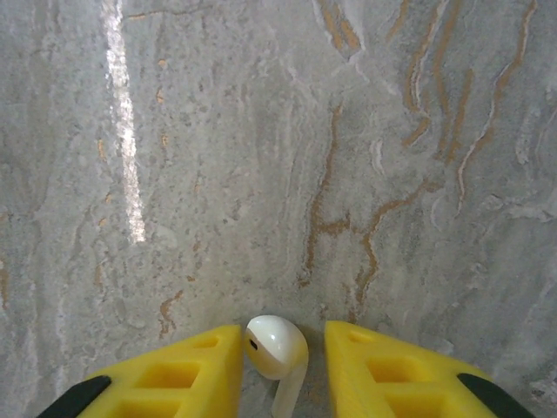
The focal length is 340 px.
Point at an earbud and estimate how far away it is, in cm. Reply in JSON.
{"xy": [275, 346], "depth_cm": 8.8}
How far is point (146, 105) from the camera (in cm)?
8.4
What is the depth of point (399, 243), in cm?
8.9
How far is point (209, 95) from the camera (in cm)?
8.3
